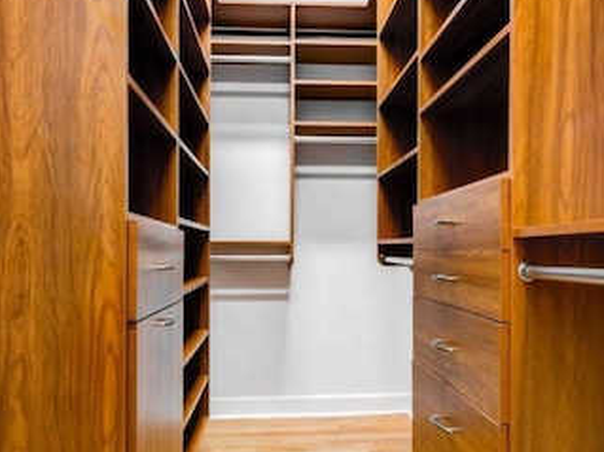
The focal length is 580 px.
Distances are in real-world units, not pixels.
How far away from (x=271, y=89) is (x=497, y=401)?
7.62ft

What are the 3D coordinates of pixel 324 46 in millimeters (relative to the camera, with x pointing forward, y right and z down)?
(2961, 122, -900)

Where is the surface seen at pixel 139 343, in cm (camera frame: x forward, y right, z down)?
(119, -33, 24)

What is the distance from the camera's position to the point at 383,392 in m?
3.05

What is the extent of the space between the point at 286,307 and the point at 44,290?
2.02 metres

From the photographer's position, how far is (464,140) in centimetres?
209

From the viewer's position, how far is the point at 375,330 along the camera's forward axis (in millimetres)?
3089

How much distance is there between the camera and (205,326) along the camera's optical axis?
2780mm

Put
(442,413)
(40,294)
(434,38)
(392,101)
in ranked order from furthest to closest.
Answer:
(392,101) → (434,38) → (442,413) → (40,294)

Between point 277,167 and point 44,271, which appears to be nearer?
point 44,271

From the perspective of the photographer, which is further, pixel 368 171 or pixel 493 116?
pixel 368 171

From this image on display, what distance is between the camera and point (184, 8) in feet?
7.25

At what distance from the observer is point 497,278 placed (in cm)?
113

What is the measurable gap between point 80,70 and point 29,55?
10cm

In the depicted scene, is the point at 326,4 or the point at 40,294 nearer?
the point at 40,294

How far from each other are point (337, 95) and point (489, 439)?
2.25 m

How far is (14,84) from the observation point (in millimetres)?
1158

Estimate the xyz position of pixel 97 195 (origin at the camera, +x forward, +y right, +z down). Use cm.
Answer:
(115, -39, -6)

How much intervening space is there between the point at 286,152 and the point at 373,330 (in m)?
1.06

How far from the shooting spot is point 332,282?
310cm

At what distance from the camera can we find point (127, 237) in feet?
3.85

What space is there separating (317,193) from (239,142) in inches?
19.2

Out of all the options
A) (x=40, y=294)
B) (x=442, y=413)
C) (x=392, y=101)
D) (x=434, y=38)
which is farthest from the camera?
(x=392, y=101)
